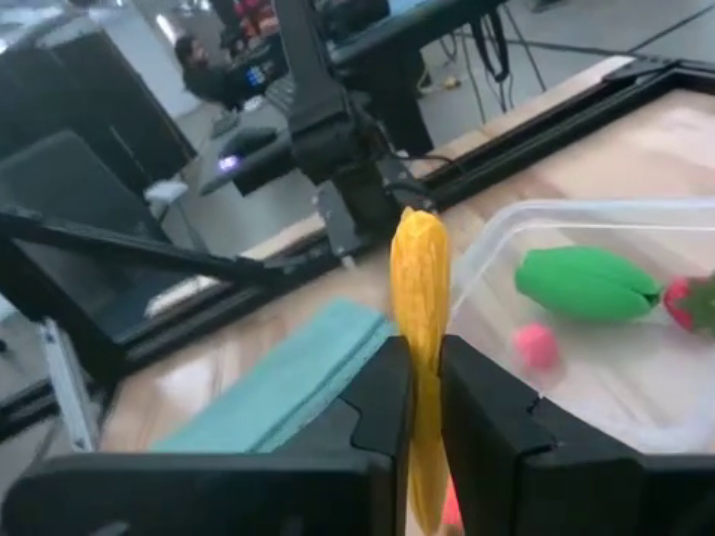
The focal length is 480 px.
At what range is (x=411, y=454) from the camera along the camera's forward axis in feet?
0.34

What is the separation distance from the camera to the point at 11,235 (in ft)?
1.59

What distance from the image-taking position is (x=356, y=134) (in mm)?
478

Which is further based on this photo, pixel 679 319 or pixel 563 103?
pixel 563 103

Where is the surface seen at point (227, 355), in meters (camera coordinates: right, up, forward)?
(-0.137, -0.092, 0.519)

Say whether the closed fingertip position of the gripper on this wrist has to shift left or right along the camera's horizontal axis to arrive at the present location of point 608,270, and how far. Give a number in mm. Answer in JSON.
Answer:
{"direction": "right", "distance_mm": 146}

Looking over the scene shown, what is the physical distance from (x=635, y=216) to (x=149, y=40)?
4.46 metres

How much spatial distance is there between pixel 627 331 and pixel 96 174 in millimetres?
1917

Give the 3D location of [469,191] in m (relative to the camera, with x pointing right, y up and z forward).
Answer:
(0.128, 0.087, 0.545)

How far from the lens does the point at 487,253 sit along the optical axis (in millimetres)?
345

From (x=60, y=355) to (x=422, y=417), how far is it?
1.756ft

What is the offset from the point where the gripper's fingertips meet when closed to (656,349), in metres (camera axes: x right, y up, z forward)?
(0.169, -0.031, 0.181)

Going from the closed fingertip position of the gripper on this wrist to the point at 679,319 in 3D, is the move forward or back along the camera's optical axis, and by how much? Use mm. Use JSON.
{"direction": "forward", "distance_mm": 171}

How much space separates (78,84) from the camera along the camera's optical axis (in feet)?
12.53

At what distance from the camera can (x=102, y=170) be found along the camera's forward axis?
5.969 ft

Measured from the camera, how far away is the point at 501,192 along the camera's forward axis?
1.721ft

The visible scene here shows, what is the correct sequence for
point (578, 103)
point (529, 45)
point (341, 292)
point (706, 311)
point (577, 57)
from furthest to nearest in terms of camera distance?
1. point (529, 45)
2. point (577, 57)
3. point (578, 103)
4. point (341, 292)
5. point (706, 311)

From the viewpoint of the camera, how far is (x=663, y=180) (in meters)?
0.41

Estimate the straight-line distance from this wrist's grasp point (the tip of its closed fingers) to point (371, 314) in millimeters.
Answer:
309

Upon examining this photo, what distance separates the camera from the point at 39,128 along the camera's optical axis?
363.0 cm

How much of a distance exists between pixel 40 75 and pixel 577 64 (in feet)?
12.36

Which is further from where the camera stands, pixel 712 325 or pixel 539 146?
pixel 539 146

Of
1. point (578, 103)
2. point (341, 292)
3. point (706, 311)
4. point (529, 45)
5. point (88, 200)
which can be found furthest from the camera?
point (529, 45)

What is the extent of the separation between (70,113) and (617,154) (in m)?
4.24

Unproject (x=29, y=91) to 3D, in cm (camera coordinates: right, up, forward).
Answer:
(-238.7, 128.4, 360.9)

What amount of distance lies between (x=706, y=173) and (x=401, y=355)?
0.43 meters

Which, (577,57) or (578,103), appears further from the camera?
(577,57)
